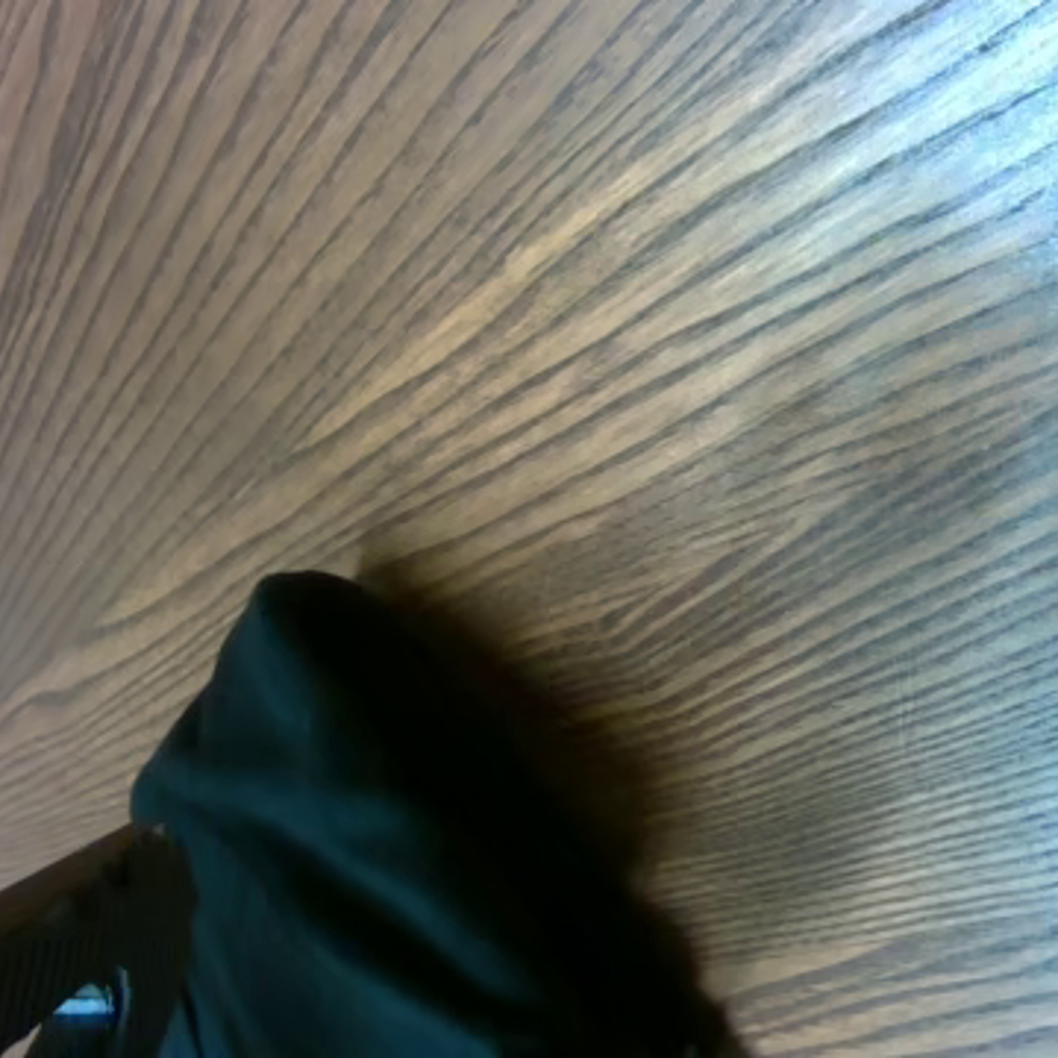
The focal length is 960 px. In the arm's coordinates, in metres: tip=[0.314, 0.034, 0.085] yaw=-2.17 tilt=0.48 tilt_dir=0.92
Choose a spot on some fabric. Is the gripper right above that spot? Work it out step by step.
Fabric: pixel (418, 924)
Where the gripper would land: (880, 533)
Offset right in the picture ≈ -0.071 m
Offset up in the picture ≈ -0.080 m
Picture right, in the arm's axes = (cos(yaw), sin(yaw)) = (cos(-2.17), sin(-2.17)) = (-0.564, -0.826)
Picture up, in the arm's axes = (-sin(yaw), cos(yaw)) = (0.826, -0.564)
Move = offset right · picture right + offset up · picture up = -0.071 · (-0.564, -0.826) + (-0.080) · (0.826, -0.564) = (-0.026, 0.104) m
Target = tip + move = (0.314, 0.034) + (-0.026, 0.104) = (0.288, 0.138) m
Length of the move = √((-0.026)² + 0.104²) = 0.107 m
Lined up (within 0.02 m)? 0.107 ≥ 0.02, so no
